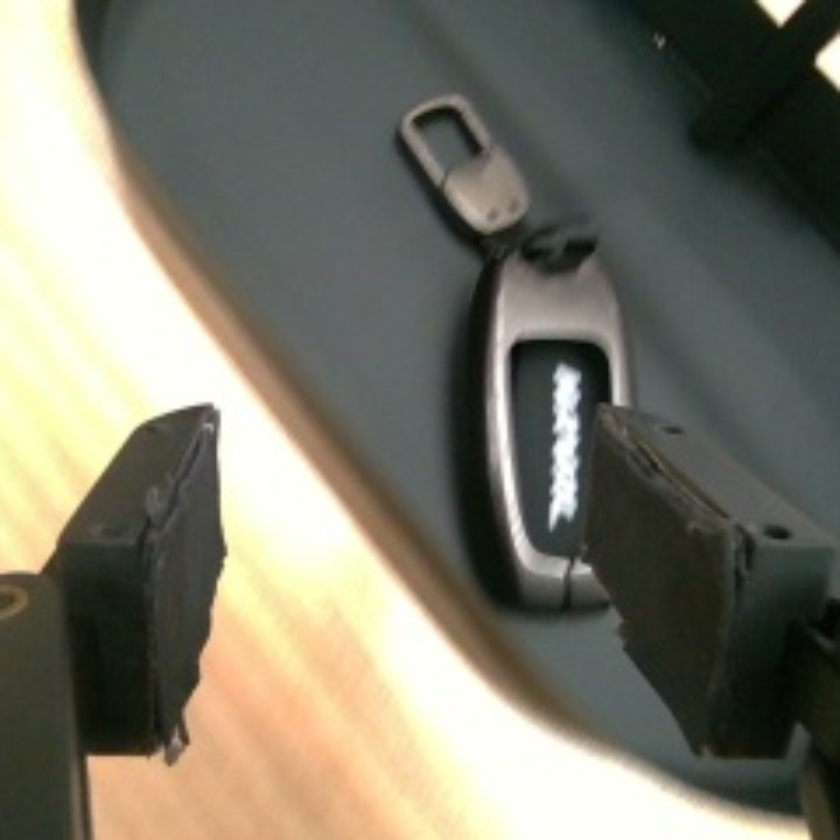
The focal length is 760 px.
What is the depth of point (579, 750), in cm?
18.0
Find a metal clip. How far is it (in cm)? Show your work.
Position in the image: (484, 194)
Edges: (423, 106), (513, 227)
Span in pixels = √((513 - 423)² + (227 - 106)²) = 151 px
Real span ≈ 4.3 cm
Distance = focal length · real span / span in pixels = 760 · 4.3 / 151 = 21.6 cm
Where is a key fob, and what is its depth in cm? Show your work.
Position in the image: (547, 320)
Edges: (551, 229), (551, 607)
Span in pixels = 607 - 229 = 378 px
Real span ≈ 9.1 cm
Distance = focal length · real span / span in pixels = 760 · 9.1 / 378 = 18.3 cm
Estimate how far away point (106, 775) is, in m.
0.17
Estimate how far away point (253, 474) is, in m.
0.19
